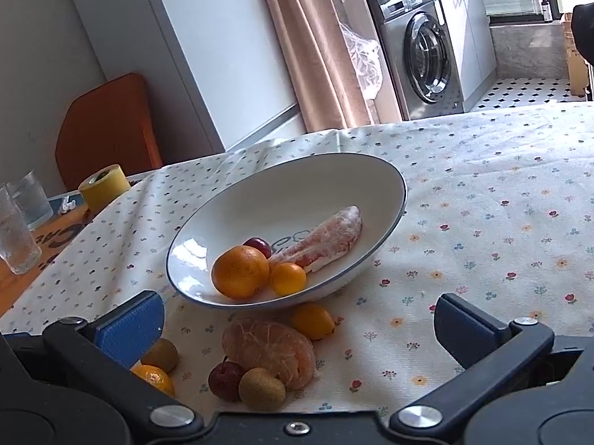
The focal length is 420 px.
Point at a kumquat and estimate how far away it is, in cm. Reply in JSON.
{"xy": [312, 320], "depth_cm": 26.0}
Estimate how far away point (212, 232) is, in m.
0.40
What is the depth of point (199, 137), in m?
1.18
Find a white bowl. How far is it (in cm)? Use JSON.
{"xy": [227, 210], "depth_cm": 41.2}
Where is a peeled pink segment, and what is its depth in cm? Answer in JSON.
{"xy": [329, 241], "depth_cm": 31.7}
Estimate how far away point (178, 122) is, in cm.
120.0
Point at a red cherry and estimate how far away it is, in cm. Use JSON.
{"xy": [225, 379], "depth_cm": 23.8}
